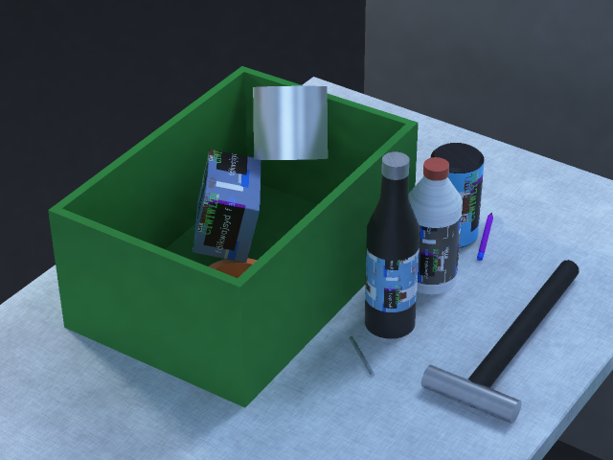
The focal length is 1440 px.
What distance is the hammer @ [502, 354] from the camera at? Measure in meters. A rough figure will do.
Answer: 1.6 metres
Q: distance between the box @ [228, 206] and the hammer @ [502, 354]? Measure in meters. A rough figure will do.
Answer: 0.4 metres
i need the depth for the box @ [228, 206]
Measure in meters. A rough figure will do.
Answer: 1.7 metres
